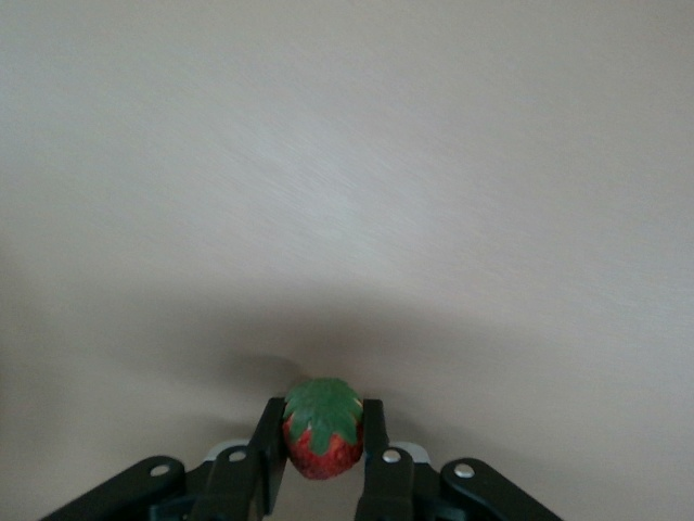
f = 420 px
- Could you estimate how far point (564, 230) is from the camera?
A) 0.17 meters
B) 0.09 meters
- A)
- Distance of point (437, 498) relative to point (132, 294)?
A) 0.06 meters
B) 0.13 meters
- B)
- Camera distance of point (127, 492)?
A) 0.05 meters
B) 0.10 meters
- B)
- How far is point (617, 325) from me, looking through this camera?
A) 0.08 meters
B) 0.17 meters
- B)
- Estimate the distance between the camera and point (182, 103).
A) 0.02 meters
B) 0.08 meters
C) 0.17 meters
D) 0.04 meters
- C)
- What's the depth to point (132, 294)?
A) 0.09 meters
B) 0.17 meters
- B)
